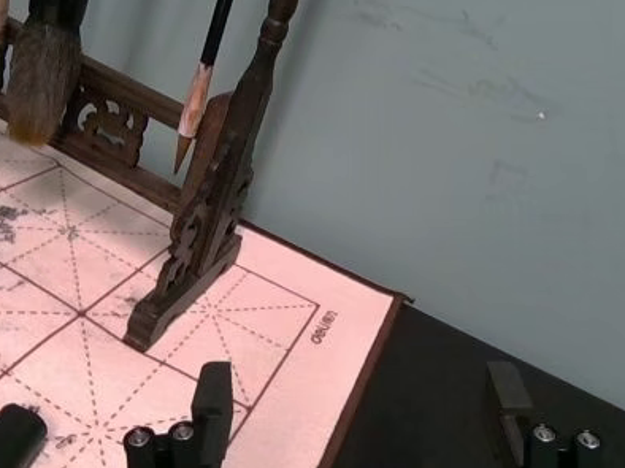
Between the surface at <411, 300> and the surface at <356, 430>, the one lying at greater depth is the surface at <411, 300>.
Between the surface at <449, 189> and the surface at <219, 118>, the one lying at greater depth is the surface at <449, 189>.
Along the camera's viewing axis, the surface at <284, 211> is 44.7cm out.
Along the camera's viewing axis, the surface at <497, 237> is 40.9cm out.
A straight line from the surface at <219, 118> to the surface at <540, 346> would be 27.3cm long.
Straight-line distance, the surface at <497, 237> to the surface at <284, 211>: 14.7cm.
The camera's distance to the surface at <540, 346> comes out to 43.0cm.
